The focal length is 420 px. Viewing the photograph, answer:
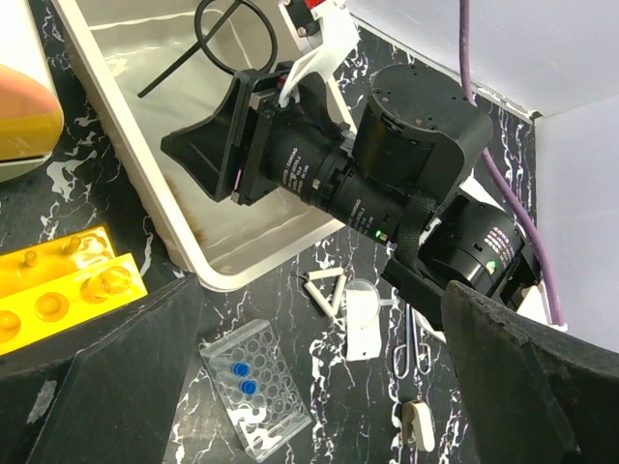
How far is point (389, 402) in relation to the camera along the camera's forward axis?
0.591 meters

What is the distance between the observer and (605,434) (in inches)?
2.39

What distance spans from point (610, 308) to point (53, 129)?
88.6cm

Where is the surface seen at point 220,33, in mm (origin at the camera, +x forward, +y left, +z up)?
(498, 105, 235)

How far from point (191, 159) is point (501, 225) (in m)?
0.234

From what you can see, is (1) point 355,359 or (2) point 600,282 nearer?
(1) point 355,359

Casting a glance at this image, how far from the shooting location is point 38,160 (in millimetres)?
325

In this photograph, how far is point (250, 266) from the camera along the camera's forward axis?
35.5cm

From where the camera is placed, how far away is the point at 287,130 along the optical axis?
0.948 feet

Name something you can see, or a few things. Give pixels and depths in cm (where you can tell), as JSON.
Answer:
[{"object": "pale wooden clamp", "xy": [419, 426], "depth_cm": 57.5}, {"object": "clear disc", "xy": [363, 297]}, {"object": "clear well tray", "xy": [256, 387]}, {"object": "white triangle", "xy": [327, 290], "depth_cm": 56.0}, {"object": "yellow tube rack", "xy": [19, 310], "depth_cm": 30.7}]

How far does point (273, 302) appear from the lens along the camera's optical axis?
516mm

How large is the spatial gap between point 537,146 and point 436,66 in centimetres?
33.9

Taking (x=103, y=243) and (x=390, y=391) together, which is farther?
(x=390, y=391)

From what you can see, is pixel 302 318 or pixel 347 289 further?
pixel 347 289

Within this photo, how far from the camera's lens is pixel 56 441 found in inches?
2.85

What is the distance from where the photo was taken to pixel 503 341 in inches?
3.78

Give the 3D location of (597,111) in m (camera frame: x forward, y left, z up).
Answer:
(0.837, -0.596, 0.250)

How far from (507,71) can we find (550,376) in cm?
85.2
